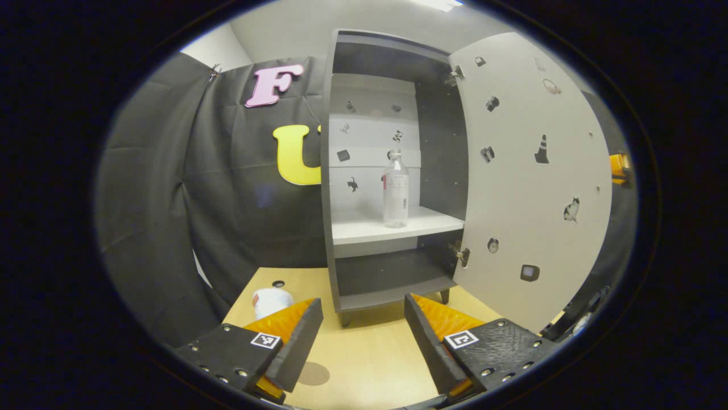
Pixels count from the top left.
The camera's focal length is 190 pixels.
Input: In this picture, how far from the camera is the spot at pixel (x=452, y=288)?
Output: From where the picture was taken, the spot at pixel (x=452, y=288) is about 59.3 cm away.
Input: Tell me: the spot at pixel (x=344, y=144) or the spot at pixel (x=462, y=114), which is nearer the camera?
Output: Comparing the spot at pixel (x=344, y=144) and the spot at pixel (x=462, y=114), the smaller distance from the camera belongs to the spot at pixel (x=462, y=114).
Input: From this vantage point, how far off is the spot at pixel (x=460, y=215)?
Output: The photo places the spot at pixel (x=460, y=215) at a depth of 47.6 cm.
Input: the depth at the spot at pixel (x=221, y=210)?
Output: From where the picture was taken, the spot at pixel (x=221, y=210) is about 67.0 cm away.
Input: How far do you reckon the spot at pixel (x=239, y=233) is from the spot at pixel (x=344, y=144)?
Output: The real-world distance between the spot at pixel (x=239, y=233) and the spot at pixel (x=344, y=144) is approximately 67.4 cm.
Input: Distance of the spot at pixel (x=239, y=233) from camera < 100 cm?
Output: Yes.
